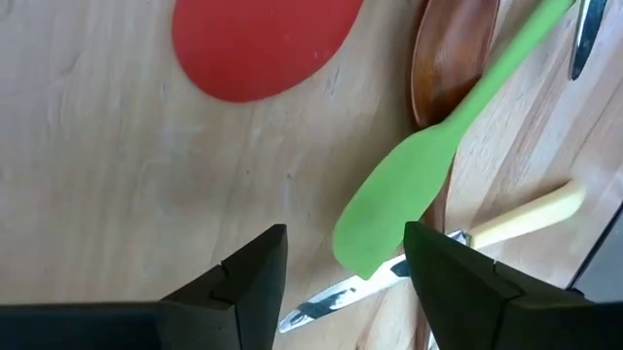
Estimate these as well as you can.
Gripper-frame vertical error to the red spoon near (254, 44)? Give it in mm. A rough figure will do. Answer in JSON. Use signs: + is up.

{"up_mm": 61}

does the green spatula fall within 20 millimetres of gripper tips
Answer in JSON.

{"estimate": false}

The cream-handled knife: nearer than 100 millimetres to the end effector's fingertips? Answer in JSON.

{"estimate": false}

